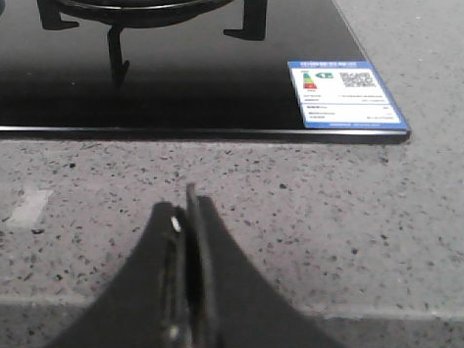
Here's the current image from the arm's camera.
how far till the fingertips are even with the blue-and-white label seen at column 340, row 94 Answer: Around 13.7cm to go.
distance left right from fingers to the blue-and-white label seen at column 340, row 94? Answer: Maybe 8.1cm right.
